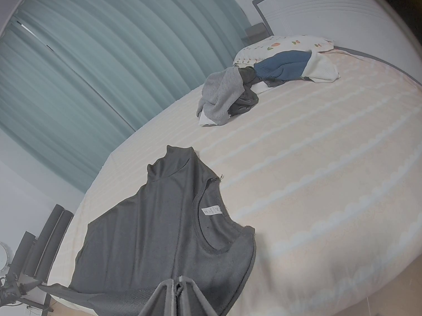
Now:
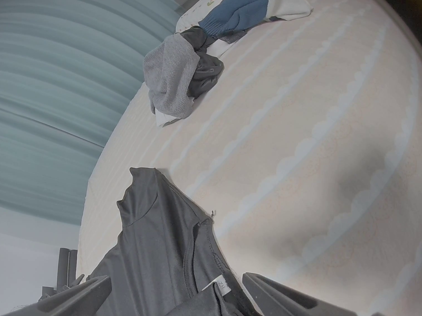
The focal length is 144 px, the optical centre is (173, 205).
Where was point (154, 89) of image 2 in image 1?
[206, 99]
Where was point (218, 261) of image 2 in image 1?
[218, 199]
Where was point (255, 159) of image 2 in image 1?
[254, 154]
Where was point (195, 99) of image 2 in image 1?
[231, 116]
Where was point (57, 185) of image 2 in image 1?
[78, 147]
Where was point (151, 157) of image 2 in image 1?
[186, 143]
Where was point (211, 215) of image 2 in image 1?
[220, 177]
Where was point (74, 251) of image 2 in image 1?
[69, 211]
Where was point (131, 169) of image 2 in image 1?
[168, 146]
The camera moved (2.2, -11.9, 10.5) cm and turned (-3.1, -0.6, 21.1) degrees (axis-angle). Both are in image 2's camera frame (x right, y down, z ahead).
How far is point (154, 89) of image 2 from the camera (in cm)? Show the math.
Match in image 1: (206, 99)
Lens distortion: too large to triangulate
Depth ≈ 28.1 cm
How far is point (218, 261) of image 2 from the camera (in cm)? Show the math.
Match in image 1: (218, 199)
Lens distortion: small
Without the rotation = (218, 199) rotated by (3.1, 0.6, -21.1) degrees = (213, 175)
Shift in y = 175 - 261 = -86 px
Pixels from centre = 175 - 205 = -30 px
Depth = (focal length · move down - pixels from centre · move ahead) / shift = (144 · (-11.9) - (-30) · 10.5) / (-86) = (-1713.6 - (-315)) / (-86) = -1398.6 / (-86) = 16.3 cm
